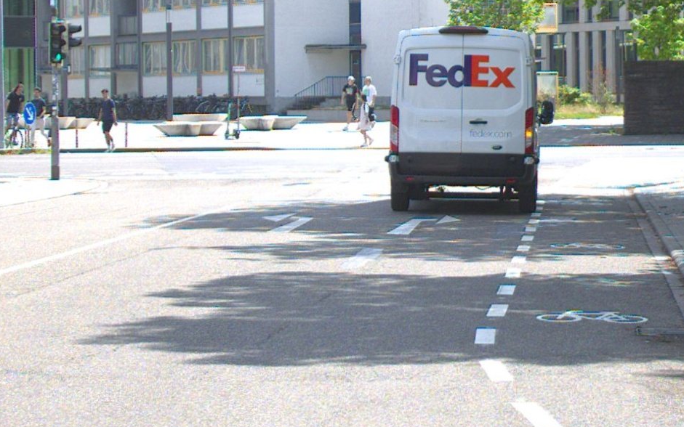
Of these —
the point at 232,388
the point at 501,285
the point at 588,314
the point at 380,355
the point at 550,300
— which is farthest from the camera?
the point at 501,285

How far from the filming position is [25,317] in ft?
57.0

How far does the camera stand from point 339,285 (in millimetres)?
20700

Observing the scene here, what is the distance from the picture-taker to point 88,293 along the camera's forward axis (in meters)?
19.6

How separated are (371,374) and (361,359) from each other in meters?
0.84

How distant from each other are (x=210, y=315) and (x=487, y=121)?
16105 mm

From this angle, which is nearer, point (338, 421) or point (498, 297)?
point (338, 421)

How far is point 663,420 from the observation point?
39.2 ft

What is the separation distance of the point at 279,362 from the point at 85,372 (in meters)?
1.19

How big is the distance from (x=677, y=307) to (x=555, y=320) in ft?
5.41

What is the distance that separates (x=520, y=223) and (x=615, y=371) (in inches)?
669

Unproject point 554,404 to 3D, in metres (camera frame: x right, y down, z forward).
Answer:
(1.07, 0.96, 12.58)

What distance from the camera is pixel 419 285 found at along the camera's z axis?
20699 mm

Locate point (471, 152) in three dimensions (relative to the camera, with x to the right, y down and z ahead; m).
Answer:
(1.73, -0.81, 33.27)

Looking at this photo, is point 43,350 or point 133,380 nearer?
point 133,380

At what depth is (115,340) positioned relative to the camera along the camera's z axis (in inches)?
627

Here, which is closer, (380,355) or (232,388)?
(232,388)

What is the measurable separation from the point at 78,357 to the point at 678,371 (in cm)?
352

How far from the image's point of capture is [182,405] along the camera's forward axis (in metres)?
12.5

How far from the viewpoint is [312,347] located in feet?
50.7

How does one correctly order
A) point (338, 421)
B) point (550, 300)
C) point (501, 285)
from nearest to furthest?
point (338, 421), point (550, 300), point (501, 285)

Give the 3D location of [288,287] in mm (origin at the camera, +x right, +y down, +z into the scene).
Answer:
(-440, 598, 20393)

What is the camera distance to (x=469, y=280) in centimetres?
2120
